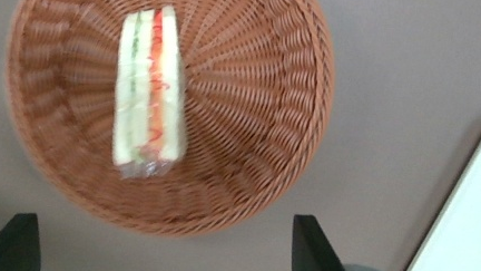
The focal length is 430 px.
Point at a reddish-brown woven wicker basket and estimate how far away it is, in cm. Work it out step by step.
Position in the image: (256, 46)
Edges: (7, 72), (332, 72)
Apparent span = 332 - 7 = 325 px
Physical span: about 28.9 cm
Depth = focal length * physical span / apparent span = 430 * 28.9 / 325 = 38.2 cm
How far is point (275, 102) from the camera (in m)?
0.428
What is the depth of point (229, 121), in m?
0.430
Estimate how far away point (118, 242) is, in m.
0.469
